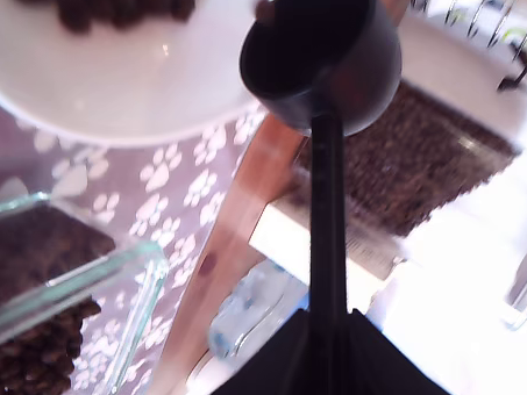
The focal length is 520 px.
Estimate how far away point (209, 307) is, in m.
0.591
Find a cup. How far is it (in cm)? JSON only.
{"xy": [322, 48], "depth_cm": 17.1}
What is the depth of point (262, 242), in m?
0.566
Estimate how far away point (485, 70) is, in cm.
54.5
